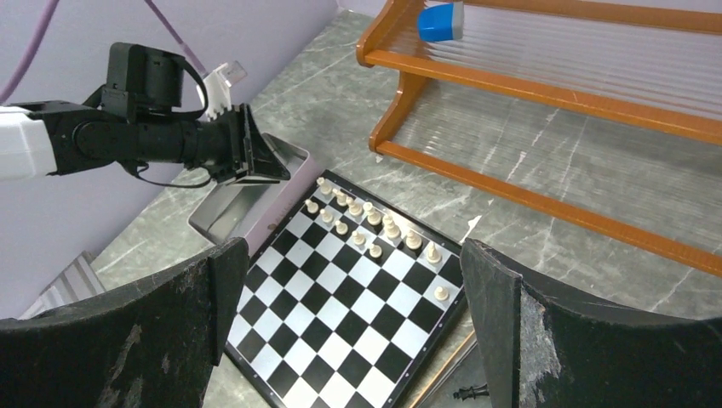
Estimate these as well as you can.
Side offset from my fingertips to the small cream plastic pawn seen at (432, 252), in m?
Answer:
right: 0.083 m
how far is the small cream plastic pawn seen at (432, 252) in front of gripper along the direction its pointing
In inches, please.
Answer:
around 6.4 in
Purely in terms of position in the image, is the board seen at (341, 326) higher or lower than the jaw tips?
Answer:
lower
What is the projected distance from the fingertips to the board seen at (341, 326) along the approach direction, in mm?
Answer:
around 90 mm
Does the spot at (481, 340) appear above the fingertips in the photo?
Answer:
no
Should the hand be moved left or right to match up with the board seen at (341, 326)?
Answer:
left
